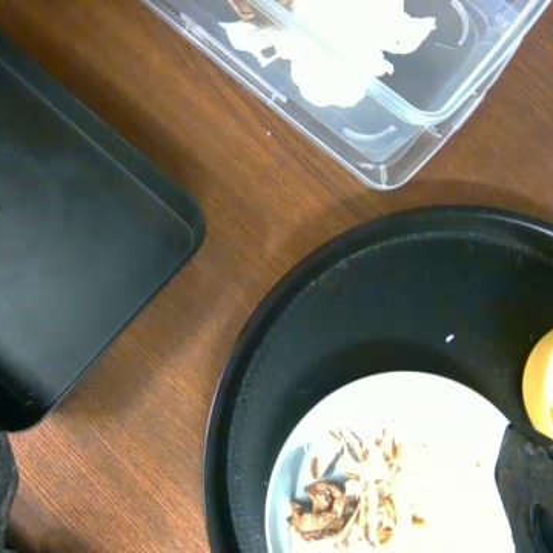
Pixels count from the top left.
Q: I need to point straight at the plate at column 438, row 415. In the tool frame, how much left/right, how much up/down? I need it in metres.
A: The gripper should go 0.124 metres right and 0.166 metres down.
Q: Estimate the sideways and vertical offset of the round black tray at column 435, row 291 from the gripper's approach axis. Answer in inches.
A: Shift 5.0 inches right and 3.8 inches down.
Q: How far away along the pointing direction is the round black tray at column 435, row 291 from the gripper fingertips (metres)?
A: 0.253 metres in the pointing direction.
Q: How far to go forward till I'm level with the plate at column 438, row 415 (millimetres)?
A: I'd say 198 millimetres.
